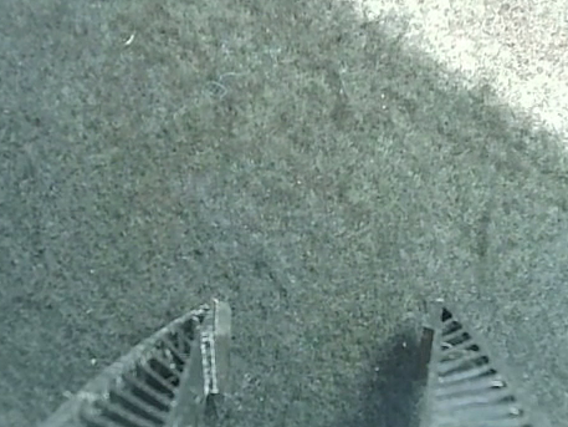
* **more distant: point (106,13) or point (190,365):** Point (106,13)
* **camera range to point (127,50):** 0.145 m
* **more remote of point (3,386) and point (269,31):** Point (269,31)
* **camera depth of point (522,95):** 0.153 m
* **depth at point (86,121):** 0.141 m
